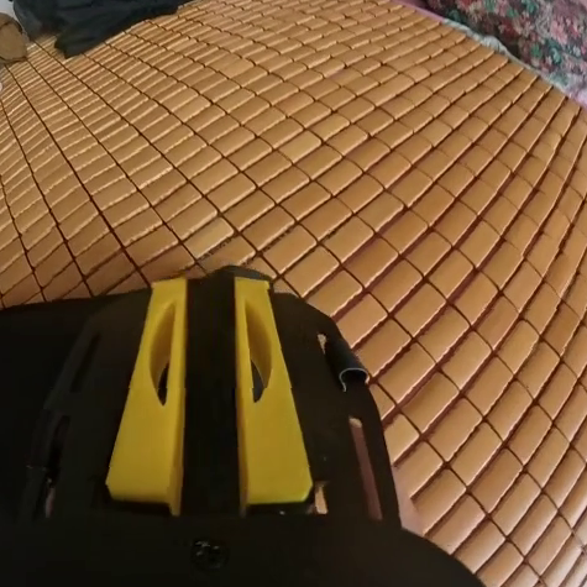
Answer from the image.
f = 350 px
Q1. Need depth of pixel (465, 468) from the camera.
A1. 19.0 centimeters

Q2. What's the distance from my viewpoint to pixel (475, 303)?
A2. 23.4 centimeters

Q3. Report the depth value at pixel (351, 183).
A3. 27.4 centimeters

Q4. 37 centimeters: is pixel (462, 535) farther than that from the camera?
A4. no

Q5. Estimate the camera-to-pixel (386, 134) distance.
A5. 29.6 centimeters

